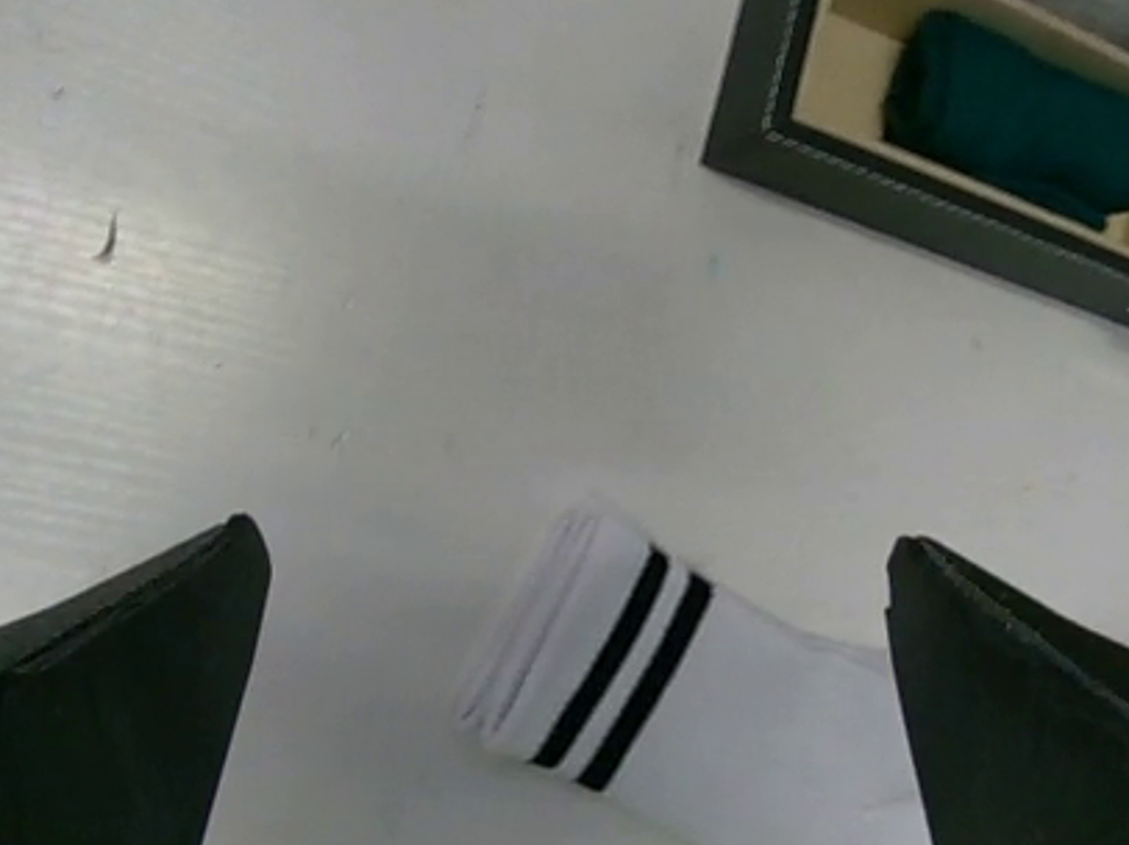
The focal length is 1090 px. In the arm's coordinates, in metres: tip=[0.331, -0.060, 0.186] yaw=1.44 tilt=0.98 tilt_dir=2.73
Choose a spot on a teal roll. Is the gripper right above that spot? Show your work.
Teal roll: at (974, 101)
Spot straight below the gripper: (372, 510)
Offset right in the image ~ 0.168 m
Offset up in the image ~ 0.124 m
Image right, in the arm's axes = (cos(yaw), sin(yaw)) = (cos(1.44), sin(1.44)) = (0.130, 0.991)
Image up, in the arm's axes = (-sin(yaw), cos(yaw)) = (-0.991, 0.130)
Move = offset right * image right + offset up * image up = 0.168 * (0.130, 0.991) + 0.124 * (-0.991, 0.130) = (-0.101, 0.183) m
Target = tip + move = (0.331, -0.060) + (-0.101, 0.183) = (0.230, 0.123) m
Length of the move = sqrt((-0.101)**2 + 0.183**2) = 0.209 m
Lined up (within 0.02 m)? 0.209 >= 0.02, so no
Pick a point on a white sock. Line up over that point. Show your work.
White sock: at (746, 732)
Spot straight below the gripper: (372, 510)
Offset right in the image ~ 0.120 m
Offset up in the image ~ -0.072 m
Image right, in the arm's axes = (cos(yaw), sin(yaw)) = (cos(1.44), sin(1.44)) = (0.130, 0.991)
Image up, in the arm's axes = (-sin(yaw), cos(yaw)) = (-0.991, 0.130)
Move = offset right * image right + offset up * image up = 0.120 * (0.130, 0.991) + (-0.072) * (-0.991, 0.130) = (0.087, 0.110) m
Target = tip + move = (0.331, -0.060) + (0.087, 0.110) = (0.418, 0.050) m
Length of the move = sqrt(0.087**2 + 0.110**2) = 0.140 m
Lined up already (within 0.02 m)? 0.140 >= 0.02, so no
